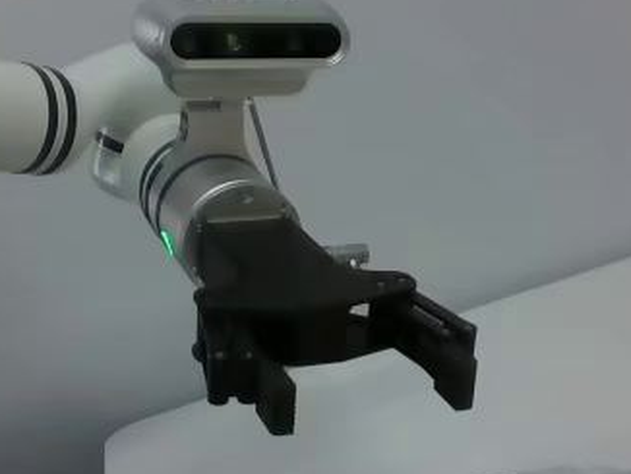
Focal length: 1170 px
(1) I'm wondering how far the spot at pixel 548,149 is from the spot at pixel 519,105. Answer in cm.
Solution: 4.5
(2) I'm wondering how far the spot at pixel 229,385 is from the spot at pixel 409,88. Answer in cm.
Solution: 52.3
(3) I'm wondering how far the spot at pixel 175,426 is from the spot at pixel 597,14. Answer in cm.
Solution: 46.4
(4) The spot at pixel 175,426 is how far from the camera? Answer in cm.
Solution: 88.8
(5) What's the distance to the spot at pixel 409,88 from the camera position? Answer in cm.
Solution: 92.4
